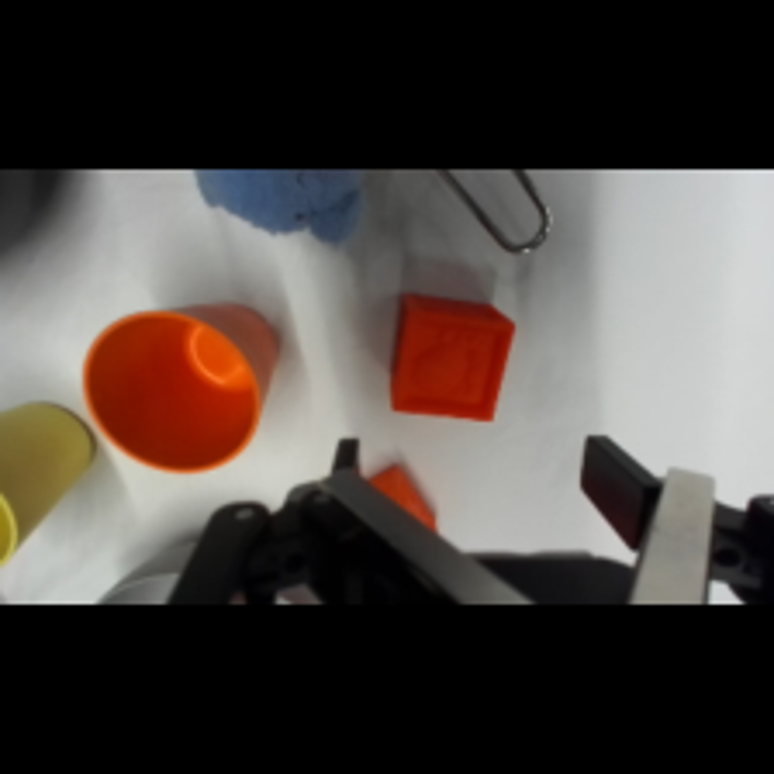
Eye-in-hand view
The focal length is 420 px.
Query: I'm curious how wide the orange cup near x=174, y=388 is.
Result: Approximately 3.4 inches.
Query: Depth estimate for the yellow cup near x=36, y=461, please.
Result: The yellow cup near x=36, y=461 sits about 9.1 inches away.
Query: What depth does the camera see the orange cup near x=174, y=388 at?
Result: 9.3 inches or so.
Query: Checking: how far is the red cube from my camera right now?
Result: 8.4 inches, roughly.
